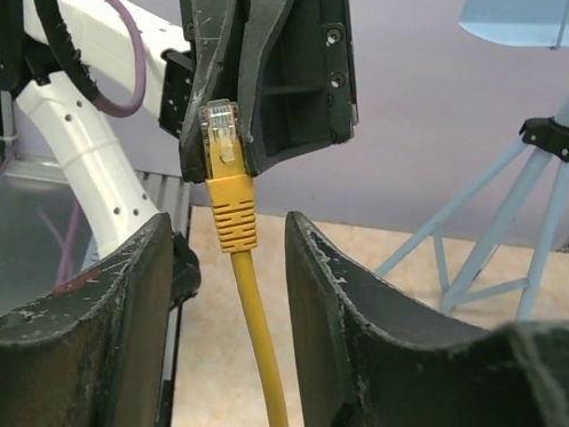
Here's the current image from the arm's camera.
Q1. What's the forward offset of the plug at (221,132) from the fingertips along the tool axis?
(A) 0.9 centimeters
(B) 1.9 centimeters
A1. (B)

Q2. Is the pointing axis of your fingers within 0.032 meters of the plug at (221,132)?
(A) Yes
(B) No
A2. (A)

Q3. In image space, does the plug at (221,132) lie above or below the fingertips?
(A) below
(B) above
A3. (B)

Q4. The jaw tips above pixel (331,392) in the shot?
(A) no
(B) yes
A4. (B)

